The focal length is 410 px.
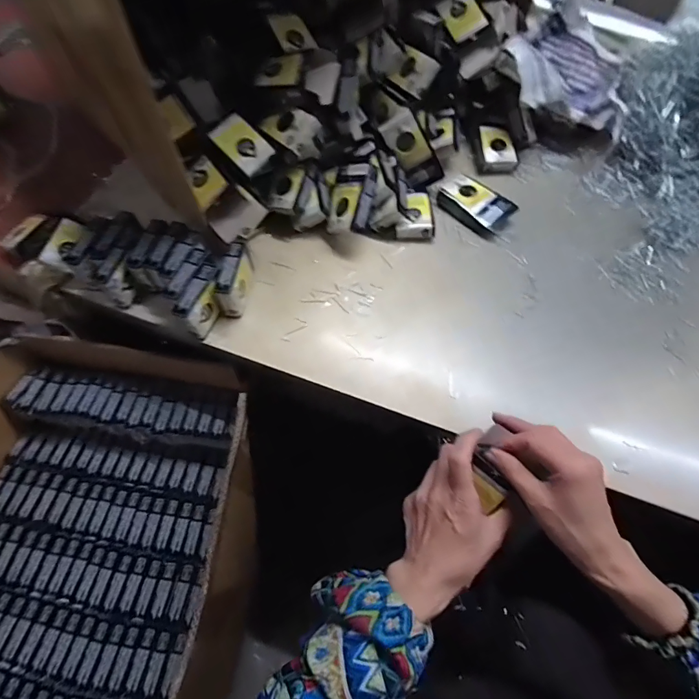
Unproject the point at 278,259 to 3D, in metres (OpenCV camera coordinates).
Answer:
(-0.094, -0.120, 0.546)

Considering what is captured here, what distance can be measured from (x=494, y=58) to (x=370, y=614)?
668 mm

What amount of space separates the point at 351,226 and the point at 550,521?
14.89 inches

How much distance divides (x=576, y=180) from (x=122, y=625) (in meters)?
0.841

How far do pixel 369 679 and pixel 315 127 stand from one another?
1.794ft

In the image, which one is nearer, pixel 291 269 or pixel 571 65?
pixel 291 269

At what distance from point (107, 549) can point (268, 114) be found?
0.601 meters

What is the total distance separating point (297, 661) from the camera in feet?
1.130

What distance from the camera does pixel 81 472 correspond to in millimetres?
596

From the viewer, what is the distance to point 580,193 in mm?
581

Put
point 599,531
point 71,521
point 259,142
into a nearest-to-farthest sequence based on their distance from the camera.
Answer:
point 599,531 → point 259,142 → point 71,521

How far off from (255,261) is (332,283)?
0.108 metres

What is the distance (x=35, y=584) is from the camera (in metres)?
0.536

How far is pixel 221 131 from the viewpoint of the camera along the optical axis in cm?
48.7

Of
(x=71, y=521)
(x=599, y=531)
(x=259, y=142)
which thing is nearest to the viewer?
(x=599, y=531)

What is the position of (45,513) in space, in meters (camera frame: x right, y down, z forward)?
(-0.421, 0.227, 0.574)

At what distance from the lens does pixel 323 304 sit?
1.690ft

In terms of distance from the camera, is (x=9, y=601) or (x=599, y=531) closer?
(x=599, y=531)

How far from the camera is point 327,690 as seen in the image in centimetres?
31.2

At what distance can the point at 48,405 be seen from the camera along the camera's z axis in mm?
577

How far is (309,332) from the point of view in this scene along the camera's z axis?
50.2 cm

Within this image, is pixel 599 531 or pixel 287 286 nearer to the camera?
pixel 599 531

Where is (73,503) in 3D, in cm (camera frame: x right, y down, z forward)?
(-38.6, 21.5, 58.0)
